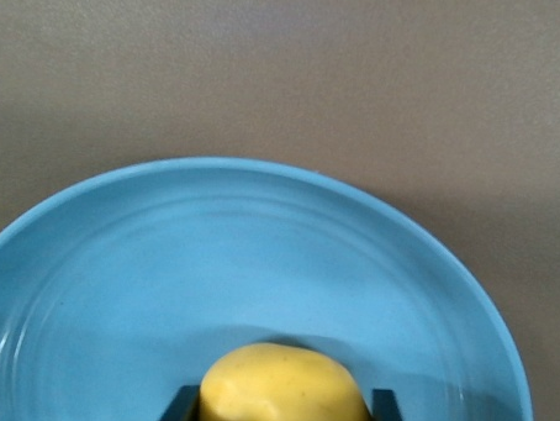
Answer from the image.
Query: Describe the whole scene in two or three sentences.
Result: A light blue plate rests on a plain brownish surface. At the bottom edge of the photo, a smooth, rounded yellow object sits between two dark gripper fingers, over the plate.
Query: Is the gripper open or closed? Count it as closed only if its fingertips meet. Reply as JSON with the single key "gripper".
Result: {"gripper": "open"}
Query: distance camera the surface at (8,194)
Report lengths in mm.
Result: 168
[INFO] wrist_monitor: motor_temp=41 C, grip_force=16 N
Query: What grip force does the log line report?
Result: The log line reports a grip force of 16 N.
Query: i need the depth for the surface at (300,30)
Report lengths in mm.
Result: 149
Query: From where this photo was taken, how far away is the surface at (505,375)? Report lengths in mm.
Result: 147
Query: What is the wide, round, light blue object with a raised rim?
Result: A plate
Query: please estimate depth for the plate at (233,251)
Report lengths in mm.
Result: 159
